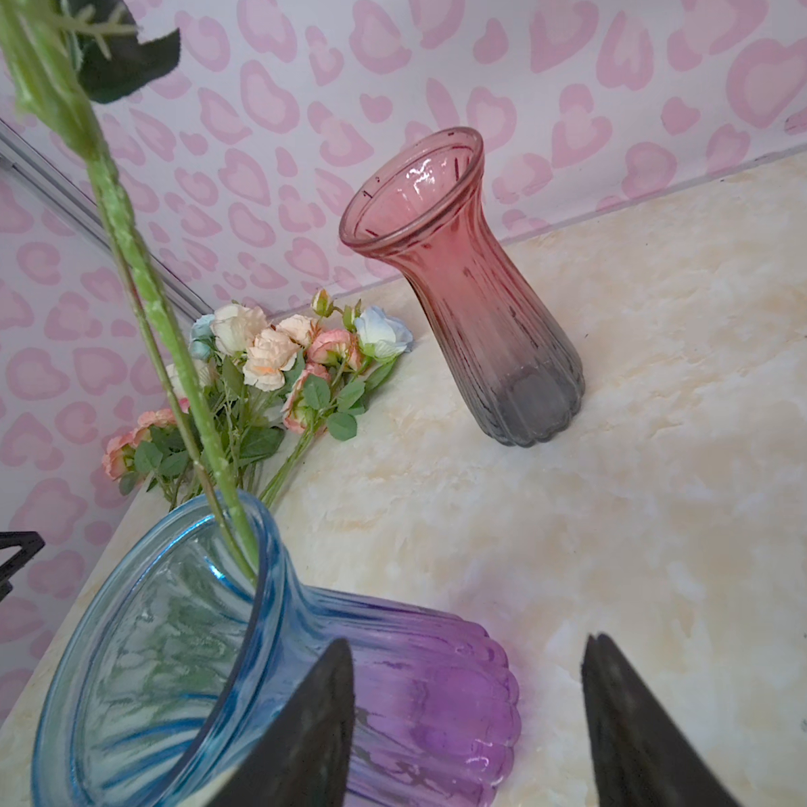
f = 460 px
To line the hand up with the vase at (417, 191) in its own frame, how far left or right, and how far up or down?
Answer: left: 2.8 cm, up: 6.9 cm
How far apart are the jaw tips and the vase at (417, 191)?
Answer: 28.1 cm
